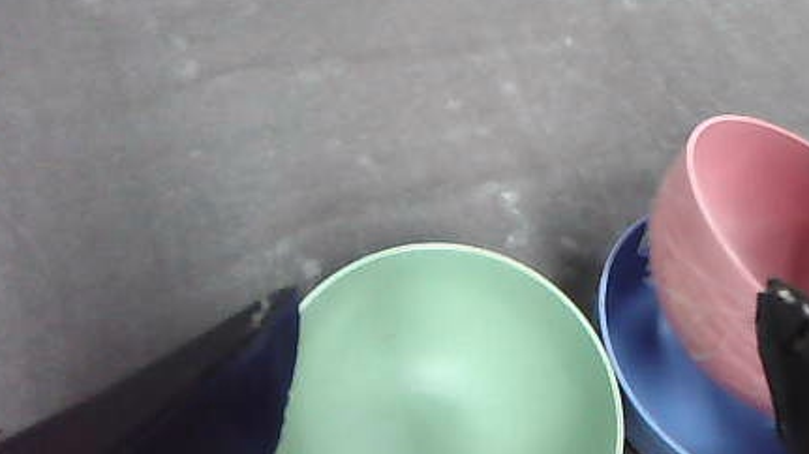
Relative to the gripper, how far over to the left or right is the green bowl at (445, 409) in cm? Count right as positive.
-4.2
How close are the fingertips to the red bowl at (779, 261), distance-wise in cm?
34.0
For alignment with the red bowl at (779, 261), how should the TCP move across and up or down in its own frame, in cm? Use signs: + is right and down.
+13.0, +14.4
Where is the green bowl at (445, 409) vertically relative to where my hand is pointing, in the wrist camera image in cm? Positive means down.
+20.1
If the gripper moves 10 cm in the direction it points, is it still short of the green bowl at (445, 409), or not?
Yes.
